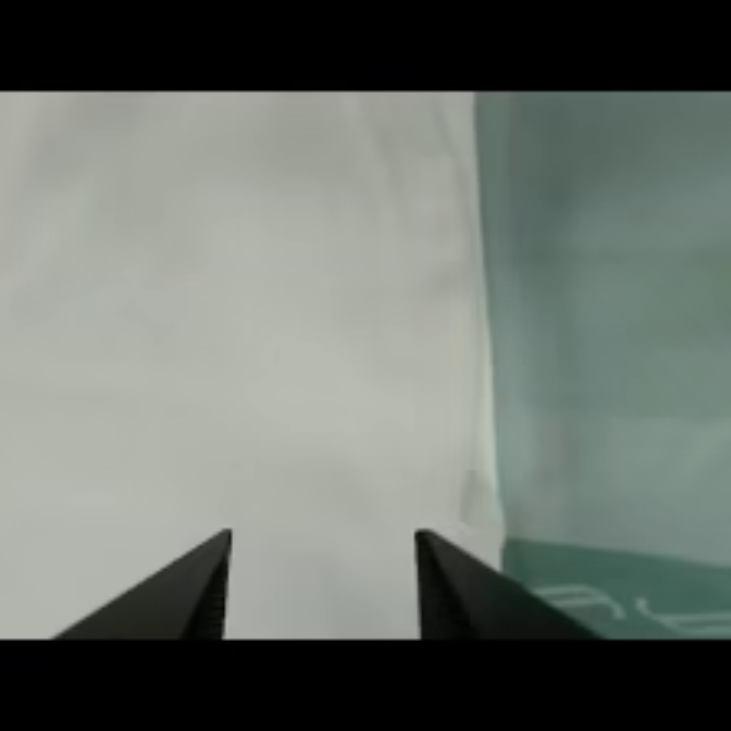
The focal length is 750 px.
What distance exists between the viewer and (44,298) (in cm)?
25.3

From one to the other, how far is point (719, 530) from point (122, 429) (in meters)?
0.192

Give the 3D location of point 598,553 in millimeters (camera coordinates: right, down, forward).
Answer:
(77, 40, 206)

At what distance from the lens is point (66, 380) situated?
27.1 cm

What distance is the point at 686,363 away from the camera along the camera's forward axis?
0.168 meters

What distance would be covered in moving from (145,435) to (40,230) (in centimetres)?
7.8

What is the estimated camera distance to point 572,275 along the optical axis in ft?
0.554

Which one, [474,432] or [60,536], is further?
[60,536]

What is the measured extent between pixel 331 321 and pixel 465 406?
0.141ft

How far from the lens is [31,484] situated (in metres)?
0.313

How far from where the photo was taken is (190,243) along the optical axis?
213 mm

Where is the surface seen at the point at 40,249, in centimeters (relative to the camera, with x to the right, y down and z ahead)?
(-8.9, -5.1, 24.2)

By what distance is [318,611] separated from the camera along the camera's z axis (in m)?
0.275

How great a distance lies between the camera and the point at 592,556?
207 millimetres

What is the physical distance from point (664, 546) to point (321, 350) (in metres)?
0.105

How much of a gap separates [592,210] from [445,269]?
0.119 ft

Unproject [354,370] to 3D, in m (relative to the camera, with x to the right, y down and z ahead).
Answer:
(0.010, -0.010, 0.211)

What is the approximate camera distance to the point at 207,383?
0.788 feet

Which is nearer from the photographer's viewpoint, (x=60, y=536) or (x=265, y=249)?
(x=265, y=249)

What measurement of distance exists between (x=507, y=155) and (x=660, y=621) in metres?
0.134
